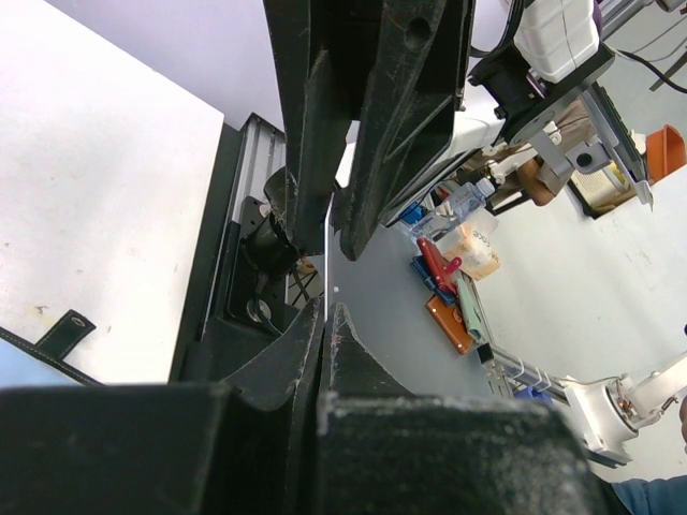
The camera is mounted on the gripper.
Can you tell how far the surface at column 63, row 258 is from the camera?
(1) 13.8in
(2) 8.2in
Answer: 1
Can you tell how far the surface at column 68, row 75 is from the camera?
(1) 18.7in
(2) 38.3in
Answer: 1
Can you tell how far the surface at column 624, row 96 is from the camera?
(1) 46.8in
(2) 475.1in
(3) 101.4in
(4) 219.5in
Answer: 3
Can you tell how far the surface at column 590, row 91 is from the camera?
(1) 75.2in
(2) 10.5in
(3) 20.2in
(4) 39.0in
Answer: 3
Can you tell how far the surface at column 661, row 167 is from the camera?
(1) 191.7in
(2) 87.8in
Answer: 2
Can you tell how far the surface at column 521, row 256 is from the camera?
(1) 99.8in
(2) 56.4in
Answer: 1
